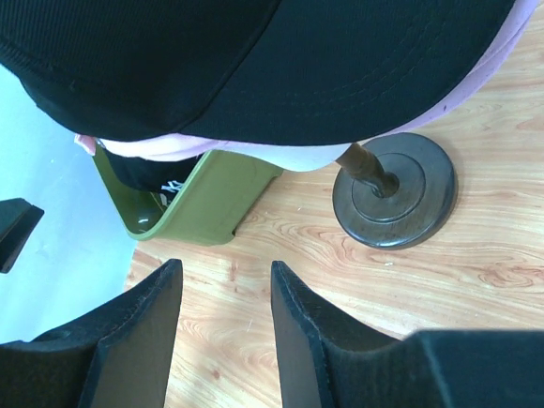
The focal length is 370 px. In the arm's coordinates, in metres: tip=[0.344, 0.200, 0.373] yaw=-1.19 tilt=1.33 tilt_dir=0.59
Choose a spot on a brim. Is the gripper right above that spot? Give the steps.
Brim: pixel (336, 72)
Spot straight below the gripper: (442, 332)
Gap right in the picture ≈ 0.055 m (as if seen from straight overhead; perspective puts the point's pixel left of the landing spot)
Gap up in the picture ≈ 0.074 m
Picture right, in the arm's axes = (cos(yaw), sin(yaw)) = (cos(-1.19), sin(-1.19)) = (0.372, -0.928)
Picture up, in the arm's axes = (-sin(yaw), cos(yaw)) = (0.928, 0.372)
Move = gap right × picture right + gap up × picture up = 0.055 × (0.372, -0.928) + 0.074 × (0.928, 0.372) = (0.089, -0.024) m
New position = tip + move = (0.344, 0.200) + (0.089, -0.024) = (0.433, 0.176) m
Length of the move = √(0.089² + (-0.024)²) = 0.092 m
Lined up (within 0.02 m)? 0.092 ≥ 0.02, so no
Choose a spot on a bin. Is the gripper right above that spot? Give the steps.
Bin: pixel (226, 182)
Spot straight below the gripper: (442, 332)
Gap right in the picture ≈ -0.226 m
Gap up in the picture ≈ 0.220 m
Picture right, in the arm's axes = (cos(yaw), sin(yaw)) = (cos(-1.19), sin(-1.19)) = (0.372, -0.928)
Picture up, in the arm's axes = (-sin(yaw), cos(yaw)) = (0.928, 0.372)
Move = gap right × picture right + gap up × picture up = -0.226 × (0.372, -0.928) + 0.220 × (0.928, 0.372) = (0.120, 0.292) m
New position = tip + move = (0.344, 0.200) + (0.120, 0.292) = (0.464, 0.492) m
Length of the move = √(0.120² + 0.292²) = 0.316 m
Lined up (within 0.02 m)? 0.316 ≥ 0.02, so no
